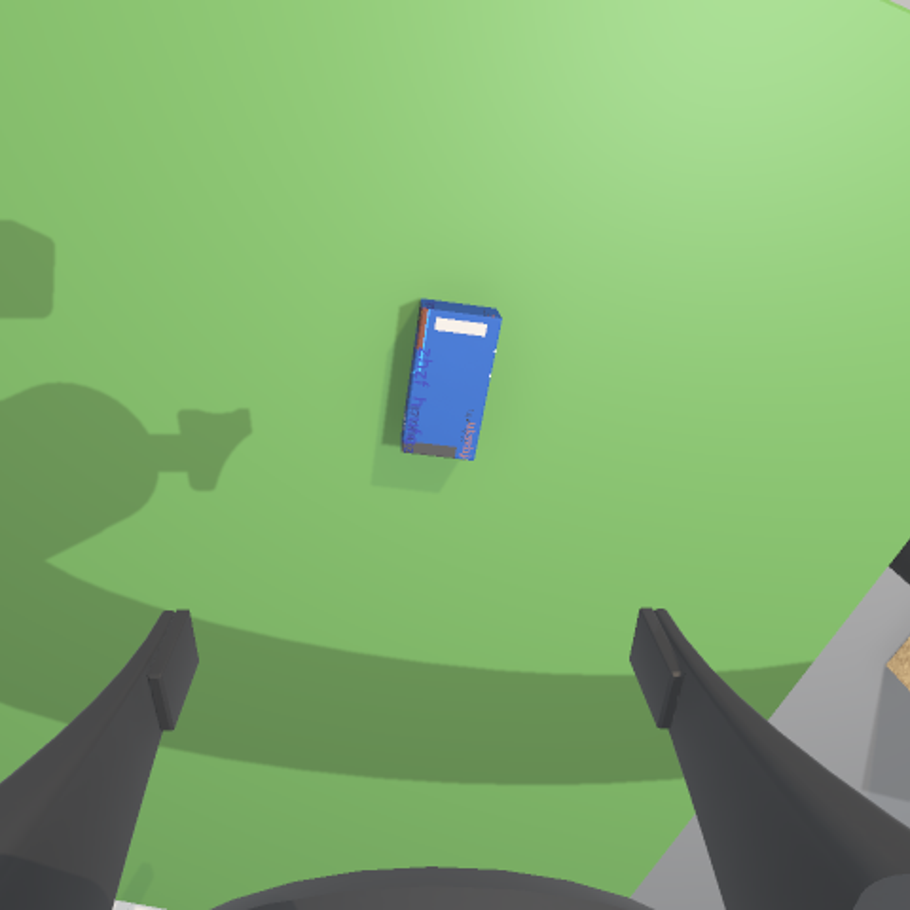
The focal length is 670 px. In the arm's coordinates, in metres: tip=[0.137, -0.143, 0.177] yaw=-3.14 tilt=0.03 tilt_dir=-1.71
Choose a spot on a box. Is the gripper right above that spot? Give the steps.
Box: pixel (450, 378)
Spot straight below the gripper: (404, 317)
Gap right in the image ≈ 0.022 m
Gap up in the image ≈ -0.024 m
Image right, in the arm's axes = (cos(yaw), sin(yaw)) = (cos(-3.14), sin(-3.14)) = (-1.000, -0.002)
Image up, in the arm's axes = (-sin(yaw), cos(yaw)) = (0.002, -1.000)
Move = gap right × image right + gap up × image up = 0.022 × (-1.000, -0.002) + (-0.024) × (0.002, -1.000) = (-0.022, 0.024) m
Goal = tip + move = (0.137, -0.143) + (-0.022, 0.024) = (0.115, -0.119) m
Length of the move = √((-0.022)² + 0.024²) = 0.033 m
Lined up (within 0.02 m)? 0.033 ≥ 0.02, so no
